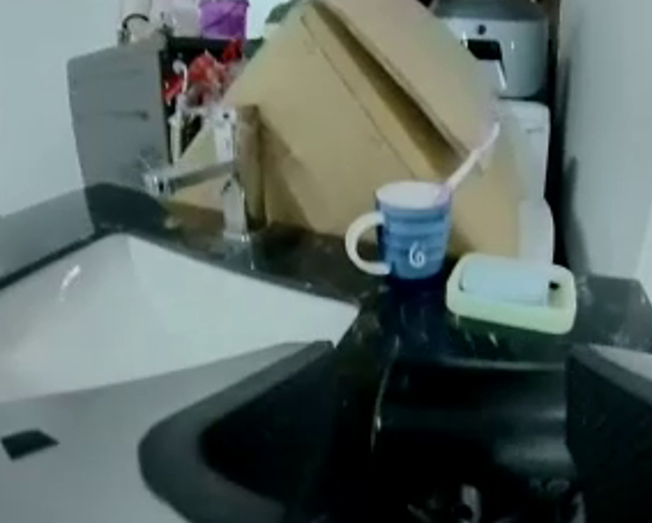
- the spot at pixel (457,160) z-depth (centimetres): 37.5
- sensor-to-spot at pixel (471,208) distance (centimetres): 38.7
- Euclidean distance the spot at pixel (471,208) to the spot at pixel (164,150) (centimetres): 68.5
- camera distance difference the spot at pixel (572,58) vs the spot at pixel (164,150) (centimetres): 35.0
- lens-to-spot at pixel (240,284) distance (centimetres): 43.3
